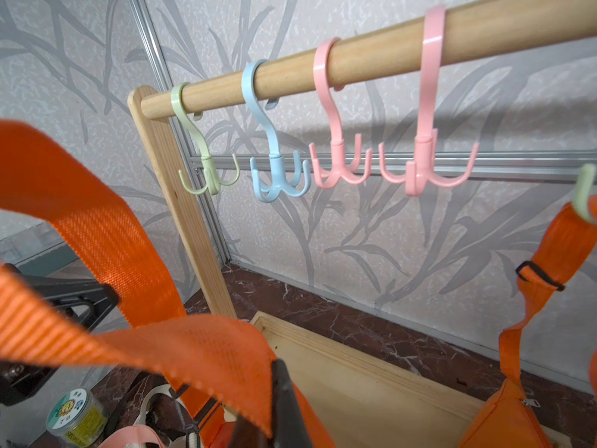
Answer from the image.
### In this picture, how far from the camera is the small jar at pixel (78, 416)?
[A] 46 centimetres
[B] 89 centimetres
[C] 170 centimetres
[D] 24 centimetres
[A]

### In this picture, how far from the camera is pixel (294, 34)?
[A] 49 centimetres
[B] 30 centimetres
[A]

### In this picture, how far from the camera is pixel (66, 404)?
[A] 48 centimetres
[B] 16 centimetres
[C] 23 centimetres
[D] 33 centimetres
[A]

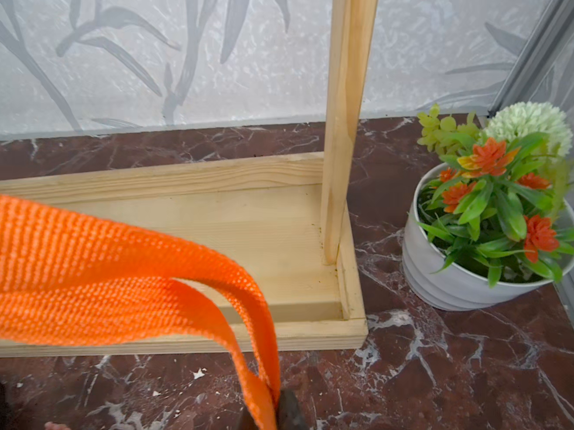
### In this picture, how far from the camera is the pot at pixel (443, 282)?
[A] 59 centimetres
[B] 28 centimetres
[B]

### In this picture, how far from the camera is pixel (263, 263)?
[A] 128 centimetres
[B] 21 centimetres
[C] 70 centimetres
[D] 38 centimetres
[D]

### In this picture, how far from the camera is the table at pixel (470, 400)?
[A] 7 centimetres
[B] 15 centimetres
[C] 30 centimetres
[C]

